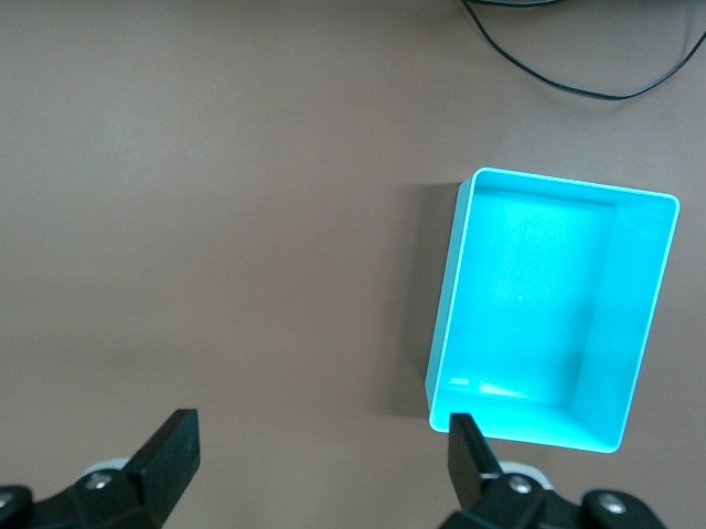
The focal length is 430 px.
i need the depth for the spot at pixel 495,349 606 millimeters
How far does the camera sit from the spot at pixel 287,228? 586 millimeters
What's the z-distance of the spot at pixel 318,96 from the camera? 562 millimeters
How much farther into the scene does the spot at pixel 143,93 lie than the spot at pixel 464,460? 436 millimeters
The spot at pixel 565,35 is how far from the camera? 550 millimeters
How much distance separates the camera from the spot at pixel 103,498? 99 millimeters
